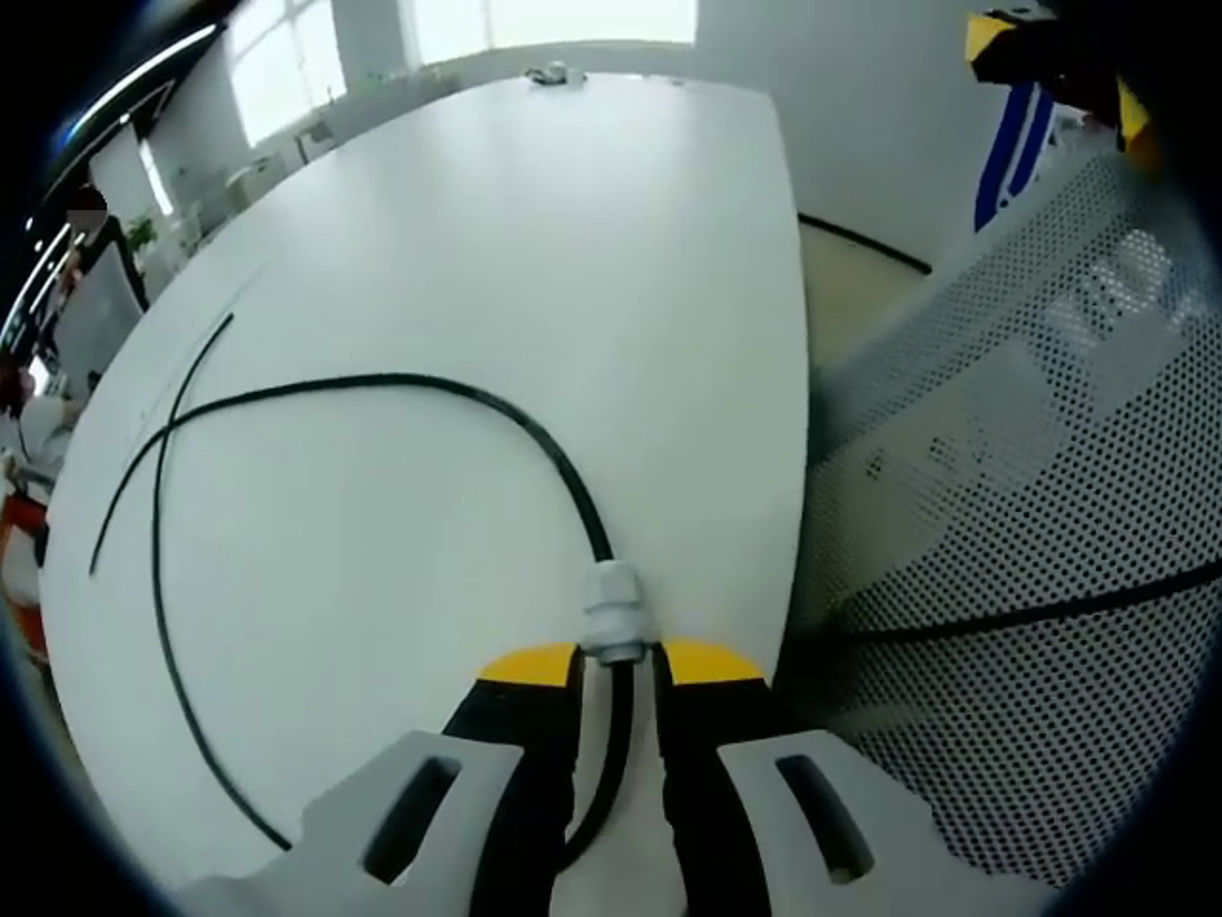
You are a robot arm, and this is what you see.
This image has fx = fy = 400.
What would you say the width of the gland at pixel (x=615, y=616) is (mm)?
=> 20
